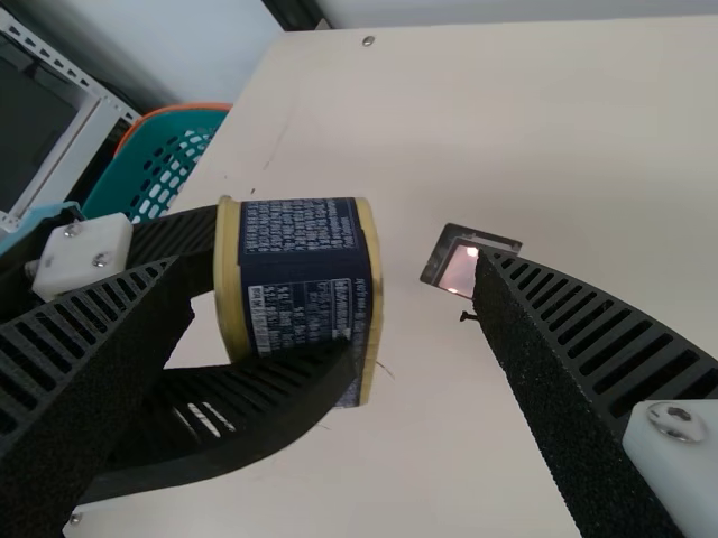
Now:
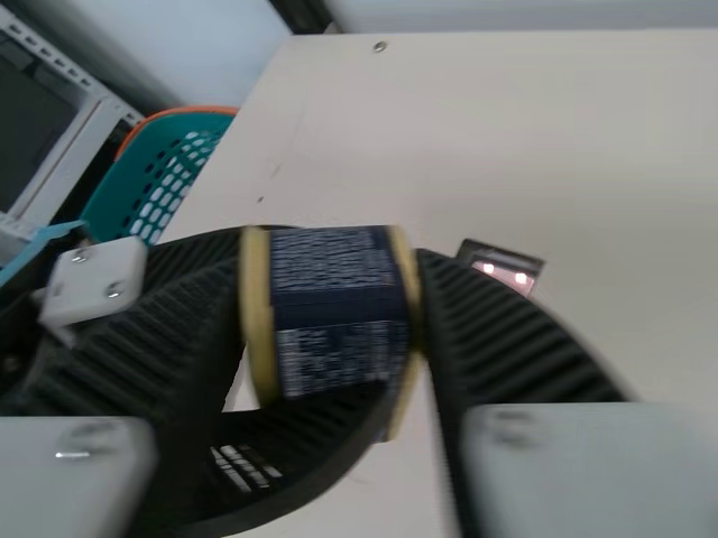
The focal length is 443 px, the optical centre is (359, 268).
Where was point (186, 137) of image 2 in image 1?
[184, 134]
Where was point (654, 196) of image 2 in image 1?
[627, 179]
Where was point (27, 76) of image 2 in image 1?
[27, 77]
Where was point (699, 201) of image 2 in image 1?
[669, 182]
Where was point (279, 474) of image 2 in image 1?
[246, 419]
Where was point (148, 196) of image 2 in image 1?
[146, 193]
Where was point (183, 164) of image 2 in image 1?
[180, 161]
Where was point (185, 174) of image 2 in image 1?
[182, 171]
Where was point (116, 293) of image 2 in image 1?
[102, 263]
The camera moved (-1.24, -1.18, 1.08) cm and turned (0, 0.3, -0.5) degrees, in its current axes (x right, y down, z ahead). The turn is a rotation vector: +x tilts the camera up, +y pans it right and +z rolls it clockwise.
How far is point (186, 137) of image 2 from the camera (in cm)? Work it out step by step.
Match in image 1: (184, 134)
Lens distortion: small
With the camera's turn undone = (184, 134) rotated by (0, -0.3, 0.5) degrees = (182, 132)
Disparity in y = 132 - 137 = -5 px, too small to triangulate
Estimated depth ≈ 81.9 cm
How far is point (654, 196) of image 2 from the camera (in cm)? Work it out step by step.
Match in image 1: (627, 179)
Lens distortion: small
With the camera's turn undone = (627, 179) rotated by (0, -0.3, 0.5) degrees = (625, 182)
Disparity in x = 625 - 654 = -29 px
Pixels from centre = 625 - 359 = 266 px
Depth = (focal length · move right - pixels from centre · move ahead) / disparity = (443 · (-1.24) - 266 · 1.08) / (-29) = (-549.32 - 287.28) / (-29) = -836.6 / (-29) = 28.8 cm
